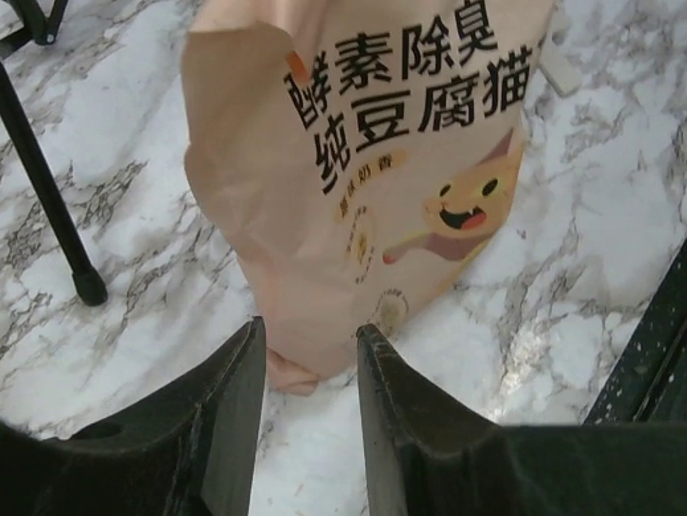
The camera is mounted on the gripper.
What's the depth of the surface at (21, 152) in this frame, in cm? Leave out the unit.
30.2
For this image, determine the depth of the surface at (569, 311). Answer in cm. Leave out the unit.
39.1
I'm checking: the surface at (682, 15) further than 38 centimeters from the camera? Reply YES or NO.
YES.
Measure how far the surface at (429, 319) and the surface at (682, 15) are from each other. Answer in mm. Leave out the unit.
413
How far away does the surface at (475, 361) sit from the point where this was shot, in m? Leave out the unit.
0.370
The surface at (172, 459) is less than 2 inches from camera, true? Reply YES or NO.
NO.
